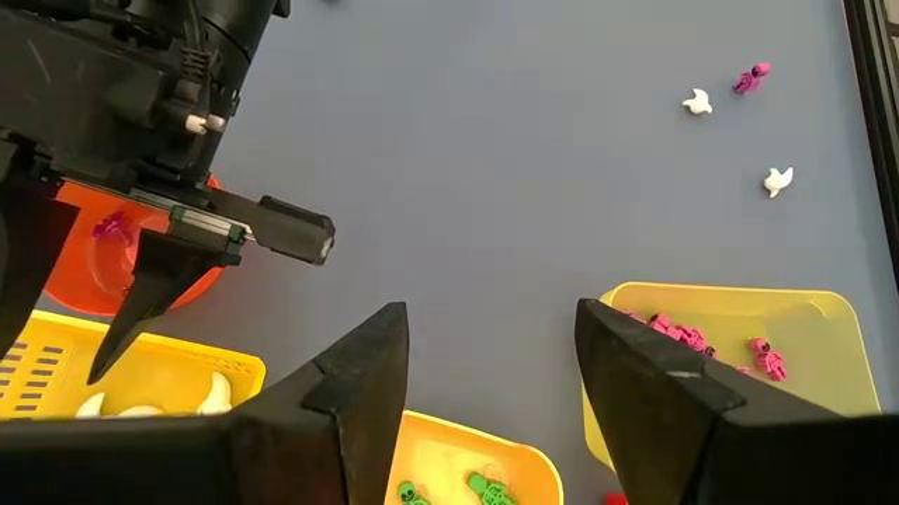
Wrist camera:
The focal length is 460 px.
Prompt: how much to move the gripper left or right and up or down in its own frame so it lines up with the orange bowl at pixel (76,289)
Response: Left 25.1 cm, then down 7.0 cm

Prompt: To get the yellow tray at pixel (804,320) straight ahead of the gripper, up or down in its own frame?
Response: Down

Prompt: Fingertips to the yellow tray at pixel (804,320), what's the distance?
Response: 35.4 cm

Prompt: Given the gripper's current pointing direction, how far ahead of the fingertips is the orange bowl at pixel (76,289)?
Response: 16.8 cm

